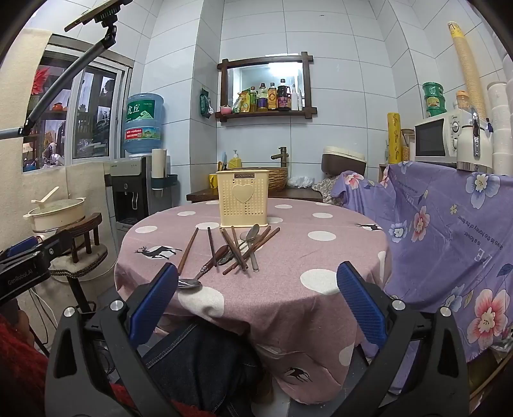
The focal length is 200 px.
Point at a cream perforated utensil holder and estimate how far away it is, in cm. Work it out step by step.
Location: (243, 189)
Endpoints: (219, 198), (267, 197)
Apparent size = sqrt((267 - 219)^2 + (198 - 197)^2) = 48 px
Physical size: about 13.0 cm
Distance = focal length * physical size / apparent size = 200 * 13.0 / 48 = 54.2 cm
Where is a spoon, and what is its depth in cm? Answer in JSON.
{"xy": [250, 236], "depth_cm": 43.3}
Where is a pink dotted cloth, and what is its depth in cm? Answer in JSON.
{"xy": [291, 309], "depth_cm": 23.6}
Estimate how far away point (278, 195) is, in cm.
105.7
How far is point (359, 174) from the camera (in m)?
0.93
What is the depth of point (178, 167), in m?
1.19
